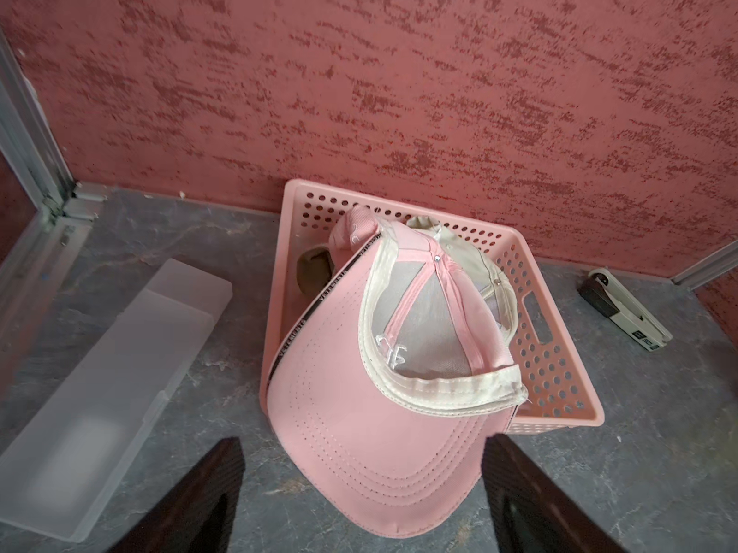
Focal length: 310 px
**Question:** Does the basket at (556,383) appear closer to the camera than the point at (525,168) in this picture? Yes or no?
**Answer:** yes

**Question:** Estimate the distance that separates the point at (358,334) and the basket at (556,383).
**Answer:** 27.6 cm

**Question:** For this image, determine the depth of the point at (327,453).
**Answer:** 22.0 cm

